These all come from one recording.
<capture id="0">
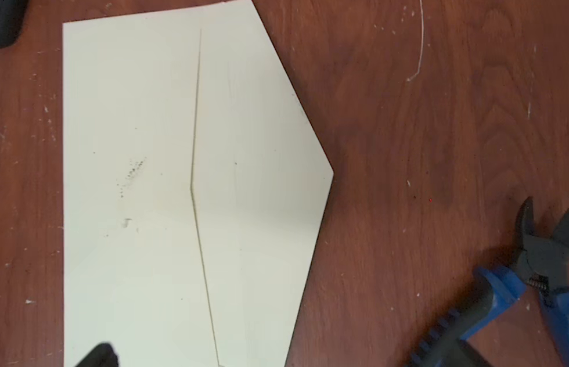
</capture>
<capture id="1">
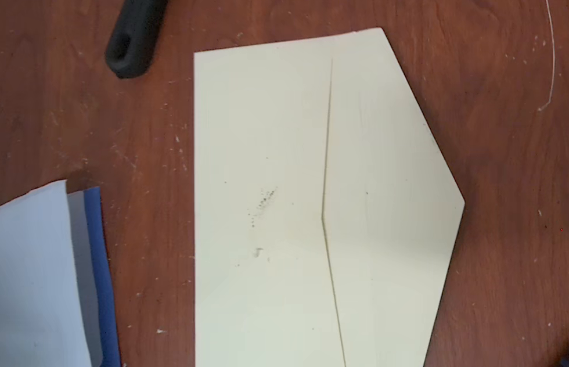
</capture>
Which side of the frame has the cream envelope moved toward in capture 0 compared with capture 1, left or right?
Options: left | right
left
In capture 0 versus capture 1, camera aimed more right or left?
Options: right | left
right
